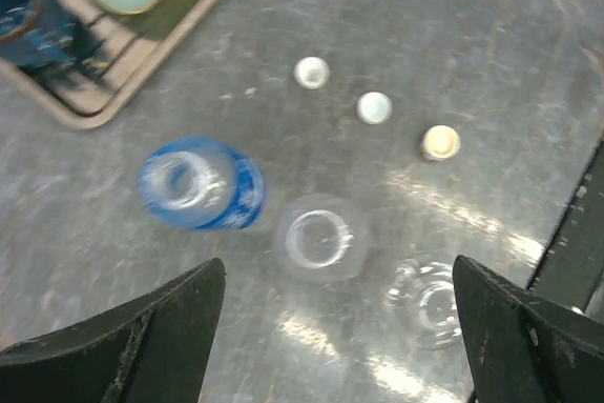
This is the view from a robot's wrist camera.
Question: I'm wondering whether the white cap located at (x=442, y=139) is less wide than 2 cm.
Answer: no

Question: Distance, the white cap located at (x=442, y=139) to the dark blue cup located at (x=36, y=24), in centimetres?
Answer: 39 cm

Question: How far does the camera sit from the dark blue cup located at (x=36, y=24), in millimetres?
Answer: 368 mm

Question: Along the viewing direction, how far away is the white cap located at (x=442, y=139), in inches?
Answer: 16 in

